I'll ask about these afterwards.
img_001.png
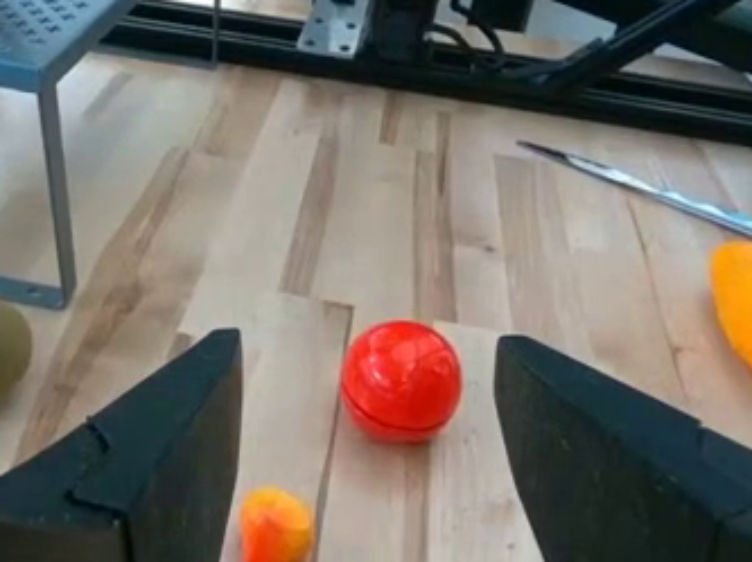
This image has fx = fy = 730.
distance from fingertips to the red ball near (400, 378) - 21 centimeters
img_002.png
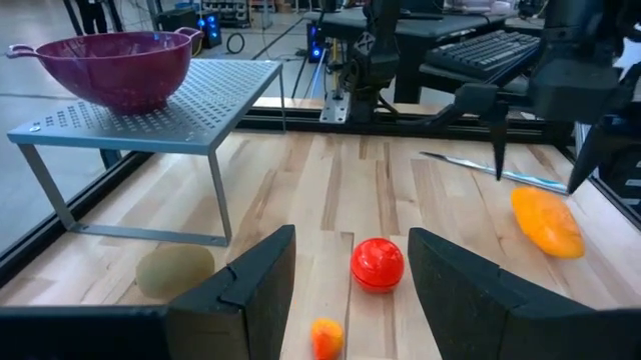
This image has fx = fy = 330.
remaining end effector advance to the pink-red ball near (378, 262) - 17 centimeters
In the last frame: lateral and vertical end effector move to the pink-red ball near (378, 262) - Right by 4 centimeters / down by 12 centimeters
